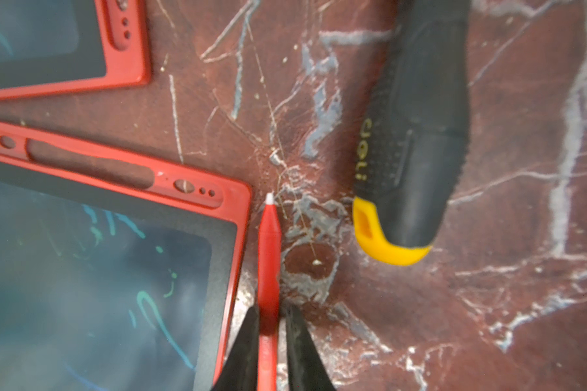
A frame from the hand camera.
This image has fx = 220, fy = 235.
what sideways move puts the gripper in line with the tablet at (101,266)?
Left 7.9 cm
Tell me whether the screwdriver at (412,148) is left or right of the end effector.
Right
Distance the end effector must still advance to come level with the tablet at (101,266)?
1.3 cm
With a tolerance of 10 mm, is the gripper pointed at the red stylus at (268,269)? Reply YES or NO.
NO
